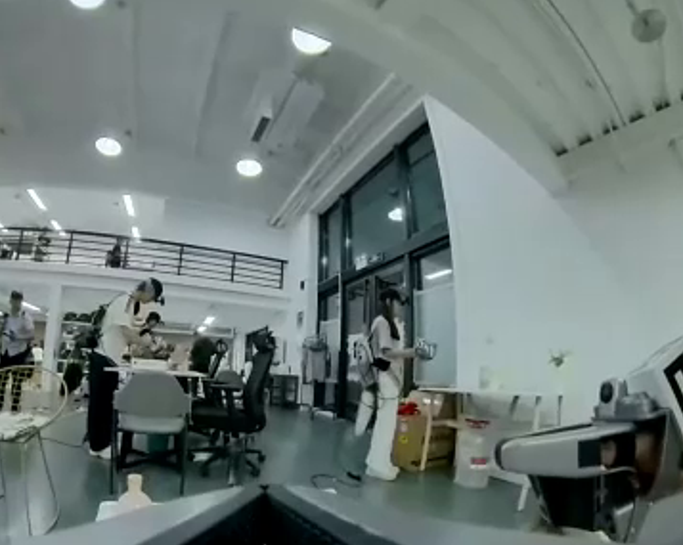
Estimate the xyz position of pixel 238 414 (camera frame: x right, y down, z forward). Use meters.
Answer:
(-0.777, 1.083, 1.940)

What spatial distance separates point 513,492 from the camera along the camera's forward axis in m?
1.795

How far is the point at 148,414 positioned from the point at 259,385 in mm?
939

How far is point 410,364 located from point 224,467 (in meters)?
2.960

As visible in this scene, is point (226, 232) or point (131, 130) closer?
point (131, 130)

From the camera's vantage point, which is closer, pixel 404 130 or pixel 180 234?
pixel 404 130

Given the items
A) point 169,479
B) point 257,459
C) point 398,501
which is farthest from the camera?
point 257,459

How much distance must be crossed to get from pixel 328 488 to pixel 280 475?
41.5 centimetres

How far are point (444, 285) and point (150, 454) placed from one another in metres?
3.849

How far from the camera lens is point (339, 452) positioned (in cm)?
270.6

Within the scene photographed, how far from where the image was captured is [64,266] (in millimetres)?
3973

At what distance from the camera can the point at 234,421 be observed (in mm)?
1840

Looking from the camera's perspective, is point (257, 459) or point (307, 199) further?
point (307, 199)

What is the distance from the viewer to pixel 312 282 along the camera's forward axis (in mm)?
6358

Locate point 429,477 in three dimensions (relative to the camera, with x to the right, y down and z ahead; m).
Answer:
(0.859, 1.704, 2.129)

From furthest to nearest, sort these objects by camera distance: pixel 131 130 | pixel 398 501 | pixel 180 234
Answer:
pixel 180 234, pixel 131 130, pixel 398 501

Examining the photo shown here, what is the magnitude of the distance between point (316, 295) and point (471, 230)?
12.247 ft

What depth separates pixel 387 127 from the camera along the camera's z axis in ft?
16.020

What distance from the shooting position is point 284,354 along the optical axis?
6.029 m

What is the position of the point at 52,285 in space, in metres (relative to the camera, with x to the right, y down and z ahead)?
(-5.275, -0.095, 3.788)

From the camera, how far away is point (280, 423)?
3.883 meters

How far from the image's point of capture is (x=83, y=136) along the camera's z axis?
174.38 inches

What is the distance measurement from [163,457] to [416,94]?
5.591m
